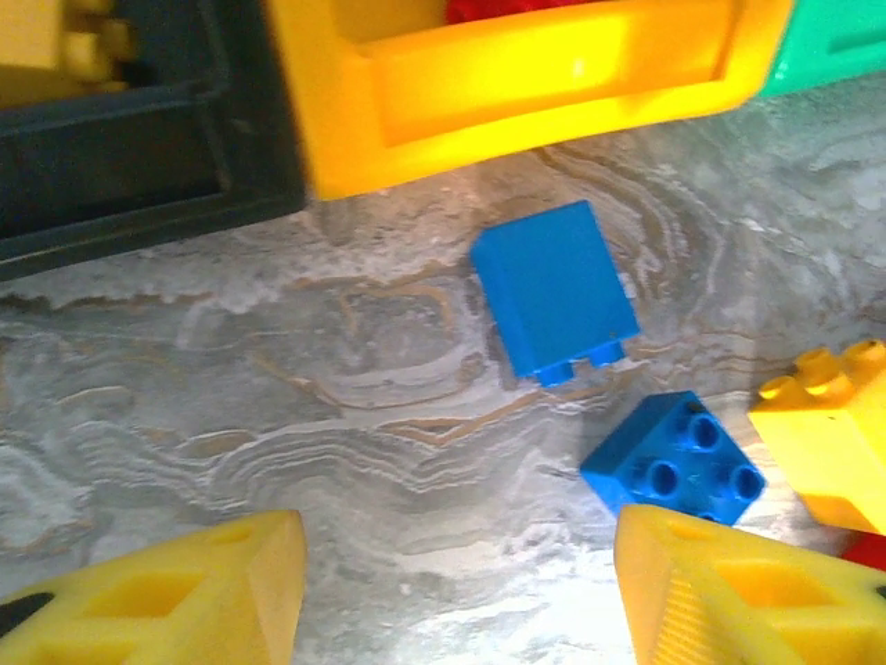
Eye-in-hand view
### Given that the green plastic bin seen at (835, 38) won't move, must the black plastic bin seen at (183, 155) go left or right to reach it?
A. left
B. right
B

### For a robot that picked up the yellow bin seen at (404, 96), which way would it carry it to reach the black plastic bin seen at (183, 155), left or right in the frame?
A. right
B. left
B

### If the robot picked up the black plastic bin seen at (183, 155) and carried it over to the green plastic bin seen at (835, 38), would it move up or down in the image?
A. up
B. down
A

